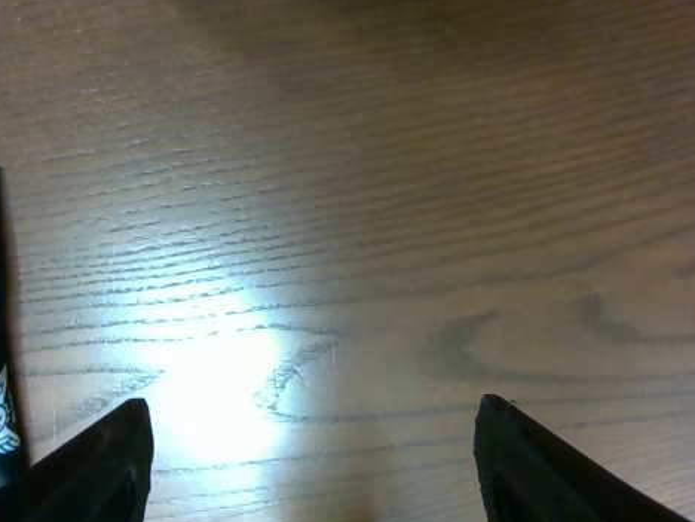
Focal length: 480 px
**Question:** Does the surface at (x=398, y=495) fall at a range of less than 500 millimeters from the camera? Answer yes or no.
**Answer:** Yes

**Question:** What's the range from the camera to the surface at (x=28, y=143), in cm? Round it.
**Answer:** About 18 centimeters

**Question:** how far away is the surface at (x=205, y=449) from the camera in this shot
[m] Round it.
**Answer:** About 0.24 meters

